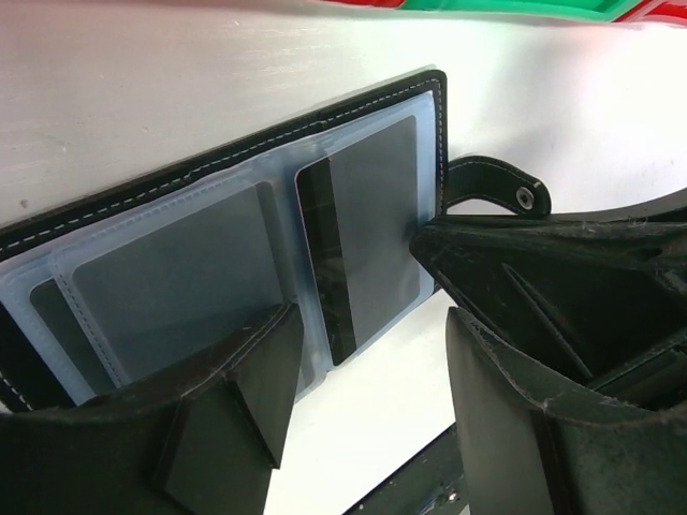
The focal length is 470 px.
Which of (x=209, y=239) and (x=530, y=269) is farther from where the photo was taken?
(x=530, y=269)

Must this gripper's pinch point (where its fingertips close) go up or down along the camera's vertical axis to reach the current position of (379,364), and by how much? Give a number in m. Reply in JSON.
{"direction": "down", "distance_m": 0.033}

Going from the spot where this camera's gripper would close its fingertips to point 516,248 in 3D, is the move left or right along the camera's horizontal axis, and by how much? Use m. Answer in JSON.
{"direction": "right", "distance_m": 0.051}

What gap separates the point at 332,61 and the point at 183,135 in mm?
50

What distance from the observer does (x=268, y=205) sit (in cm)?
13.7

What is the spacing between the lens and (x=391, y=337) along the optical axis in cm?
22.0

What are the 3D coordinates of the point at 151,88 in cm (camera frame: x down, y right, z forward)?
(-3.9, -4.4, 11.2)

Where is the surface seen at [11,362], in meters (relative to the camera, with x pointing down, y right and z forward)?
(0.024, -0.075, 0.111)

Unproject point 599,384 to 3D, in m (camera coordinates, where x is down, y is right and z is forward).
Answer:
(0.042, 0.085, 0.146)

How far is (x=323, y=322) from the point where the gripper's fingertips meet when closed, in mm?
27

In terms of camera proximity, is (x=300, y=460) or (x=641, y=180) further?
(x=641, y=180)

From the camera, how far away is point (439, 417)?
29.2 cm

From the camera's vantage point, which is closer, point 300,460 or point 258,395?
point 258,395

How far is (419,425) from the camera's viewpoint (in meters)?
0.28

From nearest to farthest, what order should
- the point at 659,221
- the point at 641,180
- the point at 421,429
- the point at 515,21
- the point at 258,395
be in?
the point at 258,395 < the point at 659,221 < the point at 515,21 < the point at 421,429 < the point at 641,180

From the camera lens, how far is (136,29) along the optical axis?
0.11 m

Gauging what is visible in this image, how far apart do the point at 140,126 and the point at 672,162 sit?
49.0 cm

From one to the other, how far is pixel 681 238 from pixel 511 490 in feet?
0.36

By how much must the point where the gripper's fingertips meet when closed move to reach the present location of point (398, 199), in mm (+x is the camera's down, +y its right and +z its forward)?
(-40, 12, 24)

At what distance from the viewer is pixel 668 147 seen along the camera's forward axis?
40.2 centimetres

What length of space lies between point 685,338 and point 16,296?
17.3cm

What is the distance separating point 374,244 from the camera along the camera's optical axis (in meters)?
0.17

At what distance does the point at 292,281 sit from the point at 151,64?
72 millimetres

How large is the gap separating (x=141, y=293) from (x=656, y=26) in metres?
0.34

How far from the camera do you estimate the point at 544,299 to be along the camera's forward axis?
15.7 centimetres

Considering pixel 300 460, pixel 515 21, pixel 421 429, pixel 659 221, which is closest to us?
pixel 659 221

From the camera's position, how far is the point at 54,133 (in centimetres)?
10.3
